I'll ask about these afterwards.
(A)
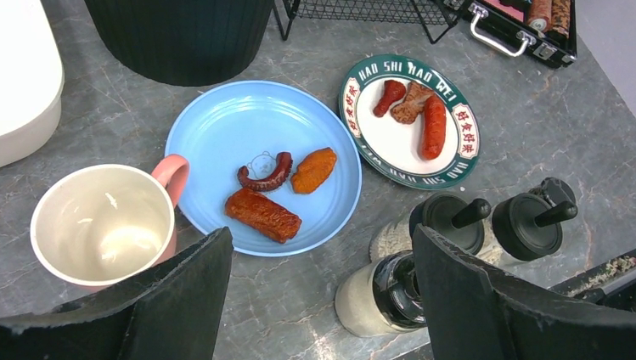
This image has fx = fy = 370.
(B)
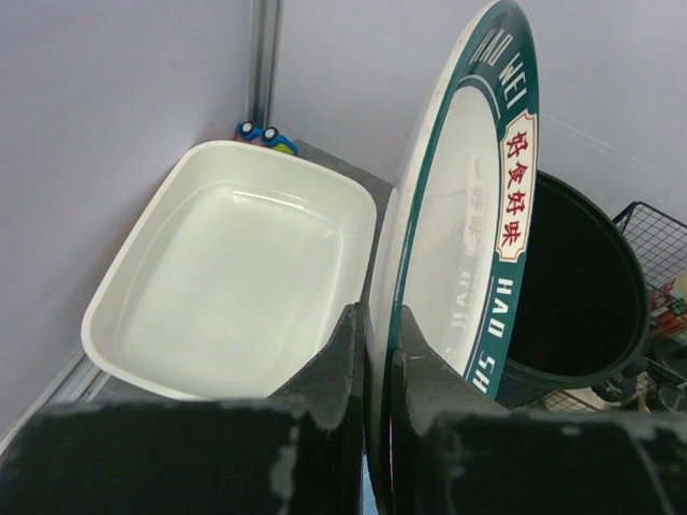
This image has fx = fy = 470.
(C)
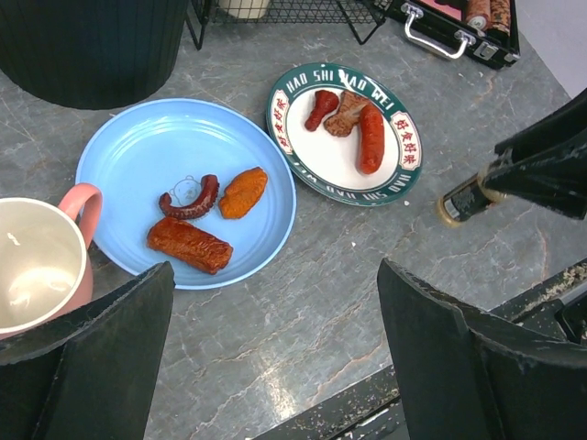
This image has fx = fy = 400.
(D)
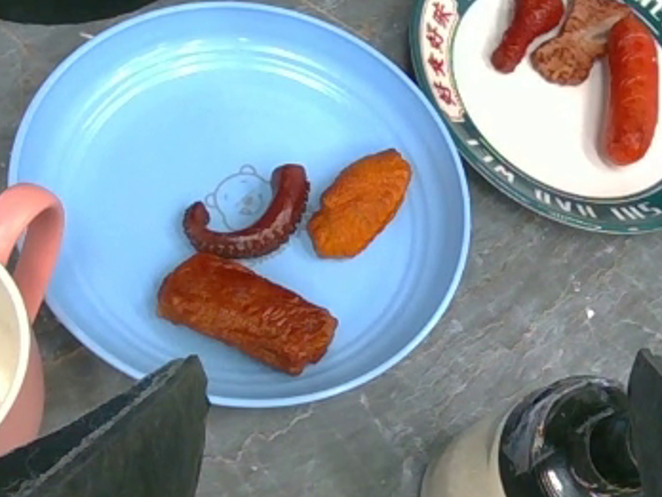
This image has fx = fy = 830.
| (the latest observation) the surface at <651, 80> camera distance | 44 centimeters |
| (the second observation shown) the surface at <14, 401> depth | 52 centimeters |
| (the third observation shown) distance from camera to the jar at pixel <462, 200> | 41 centimeters |
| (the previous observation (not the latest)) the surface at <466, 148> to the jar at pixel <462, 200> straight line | 19 centimeters |
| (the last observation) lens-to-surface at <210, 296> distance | 35 centimeters |
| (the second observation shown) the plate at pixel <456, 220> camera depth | 22 centimeters |
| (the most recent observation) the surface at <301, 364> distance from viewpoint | 35 centimeters |
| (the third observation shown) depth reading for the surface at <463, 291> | 45 centimeters |
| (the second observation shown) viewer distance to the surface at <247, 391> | 57 centimeters |
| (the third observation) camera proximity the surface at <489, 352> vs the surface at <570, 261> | the surface at <489, 352> |
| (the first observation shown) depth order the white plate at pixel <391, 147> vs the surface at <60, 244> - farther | the white plate at pixel <391, 147> |
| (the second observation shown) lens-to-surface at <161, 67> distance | 50 centimeters |
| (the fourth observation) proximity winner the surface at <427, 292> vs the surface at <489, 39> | the surface at <427, 292> |
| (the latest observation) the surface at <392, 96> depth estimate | 41 centimeters |
